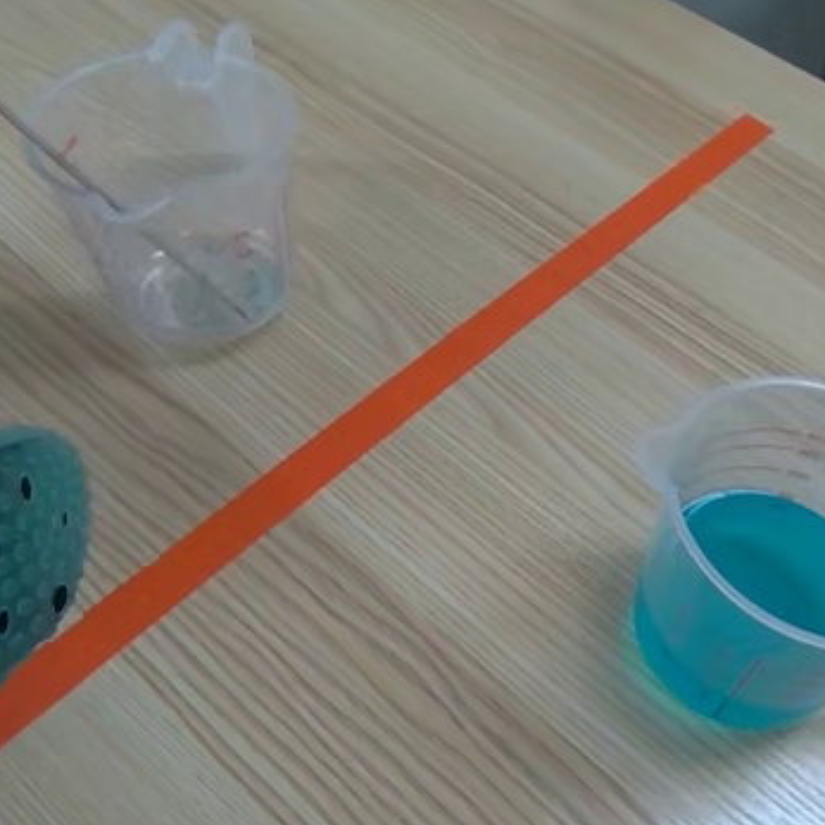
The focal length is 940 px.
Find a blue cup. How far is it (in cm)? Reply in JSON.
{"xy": [754, 624], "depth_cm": 26.1}
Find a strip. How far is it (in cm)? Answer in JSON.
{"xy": [67, 659], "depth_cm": 30.8}
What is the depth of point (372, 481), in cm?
36.0
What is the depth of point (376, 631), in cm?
32.6
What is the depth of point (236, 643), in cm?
31.8
